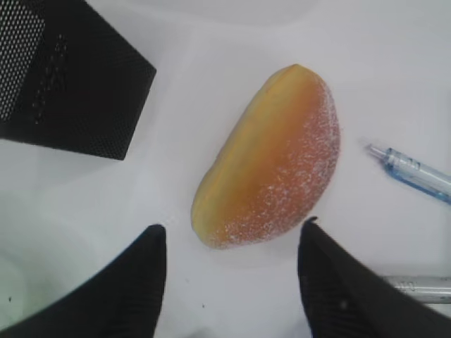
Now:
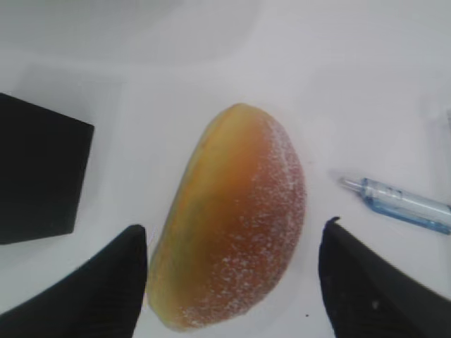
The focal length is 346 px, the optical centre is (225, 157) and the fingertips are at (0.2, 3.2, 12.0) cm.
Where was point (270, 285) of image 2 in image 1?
[301, 214]
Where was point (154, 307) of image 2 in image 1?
[196, 225]
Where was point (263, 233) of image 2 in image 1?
[306, 170]
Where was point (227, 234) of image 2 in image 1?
[275, 168]
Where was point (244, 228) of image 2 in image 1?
[289, 164]
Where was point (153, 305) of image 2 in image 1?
[197, 222]
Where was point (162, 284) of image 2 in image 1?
[209, 203]
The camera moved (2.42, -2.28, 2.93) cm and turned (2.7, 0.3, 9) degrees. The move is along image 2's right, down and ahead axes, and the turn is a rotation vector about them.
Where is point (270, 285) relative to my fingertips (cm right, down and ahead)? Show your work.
In image 1: (301, 214)
Lens distortion: small
With the camera's turn undone = (301, 214) rotated by (-2.7, -0.3, -9) degrees = (309, 218)
Parallax in y = 218 − 285 = -67 px
Pixels from centre = 218 − 157 = 61 px
Depth = (focal length × move down − pixels from centre × move ahead) ÷ parallax = (346 × (-2.28) − 61 × 2.93) ÷ (-67) = (-788.88 − 178.73) ÷ (-67) = -967.61 ÷ (-67) = 14.4 cm
Right of the camera = (x − centre x) × depth ÷ focal length = (270 − 225) × 14.4 ÷ 346 = 1.9 cm
Down from the camera = (y − centre y) × depth ÷ focal length = (285 − 157) × 14.4 ÷ 346 = 5.3 cm
Offset = (right, down, depth) − fingertips = (1.9, 5.3, 14.4) − (0.2, 3.2, 12.0) = (1.7, 2.1, 2.4) cm
Between the fingers? no
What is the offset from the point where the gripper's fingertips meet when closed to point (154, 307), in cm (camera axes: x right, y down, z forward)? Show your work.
In image 1: (196, 225)
Lens distortion: small
With the camera's turn undone = (196, 225) rotated by (-2.7, -0.3, -9) degrees = (206, 246)
Parallax in y = 246 − 307 = -61 px
Pixels from centre = 246 − 157 = 89 px
Depth = (focal length × move down − pixels from centre × move ahead) ÷ parallax = (346 × (-2.28) − 89 × 2.93) ÷ (-61) = (-788.88 − 260.77) ÷ (-61) = -1049.65 ÷ (-61) = 17.2 cm
Right of the camera = (x − centre x) × depth ÷ focal length = (154 − 225) × 17.2 ÷ 346 = -3.5 cm
Down from the camera = (y − centre y) × depth ÷ focal length = (307 − 157) × 17.2 ÷ 346 = 7.5 cm
Offset = (right, down, depth) − fingertips = (-3.5, 7.5, 17.2) − (0.2, 3.2, 12.0) = (-3.7, 4.3, 5.2) cm
Between the fingers? no
